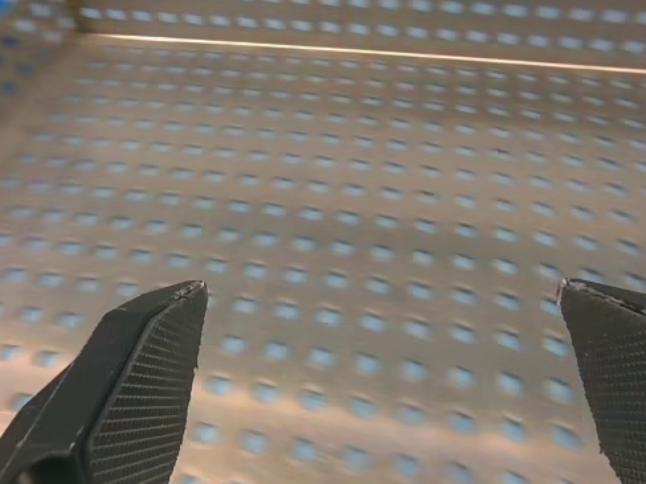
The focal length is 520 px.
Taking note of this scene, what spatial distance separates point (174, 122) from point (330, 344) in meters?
0.15

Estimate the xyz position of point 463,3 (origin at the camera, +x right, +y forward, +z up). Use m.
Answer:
(0.075, 0.274, 0.126)

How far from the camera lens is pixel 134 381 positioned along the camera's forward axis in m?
0.07

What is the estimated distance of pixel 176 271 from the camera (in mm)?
211

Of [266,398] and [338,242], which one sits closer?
[266,398]

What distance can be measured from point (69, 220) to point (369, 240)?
132 mm

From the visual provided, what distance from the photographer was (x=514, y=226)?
22.0 centimetres

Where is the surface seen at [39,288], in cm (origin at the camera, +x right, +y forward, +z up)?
(-11.3, 20.8, -1.9)

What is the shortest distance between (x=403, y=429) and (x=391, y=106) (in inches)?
6.60

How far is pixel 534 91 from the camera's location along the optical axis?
276mm

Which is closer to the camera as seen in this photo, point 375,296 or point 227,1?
point 375,296

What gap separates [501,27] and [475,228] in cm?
13.3

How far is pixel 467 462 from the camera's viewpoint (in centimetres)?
16.3

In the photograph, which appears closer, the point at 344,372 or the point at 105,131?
the point at 344,372

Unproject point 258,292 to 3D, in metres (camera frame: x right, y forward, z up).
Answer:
(-0.025, 0.203, -0.020)

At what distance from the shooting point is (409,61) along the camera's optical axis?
0.30 m

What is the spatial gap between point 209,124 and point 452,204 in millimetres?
128

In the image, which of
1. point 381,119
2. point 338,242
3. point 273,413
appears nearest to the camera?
point 273,413

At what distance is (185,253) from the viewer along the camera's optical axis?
0.709ft

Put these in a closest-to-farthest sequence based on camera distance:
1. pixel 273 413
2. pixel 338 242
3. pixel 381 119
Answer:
1. pixel 273 413
2. pixel 338 242
3. pixel 381 119

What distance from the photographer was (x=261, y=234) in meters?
0.22

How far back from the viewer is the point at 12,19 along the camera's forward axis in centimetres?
27.0

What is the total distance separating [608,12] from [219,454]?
28.0cm
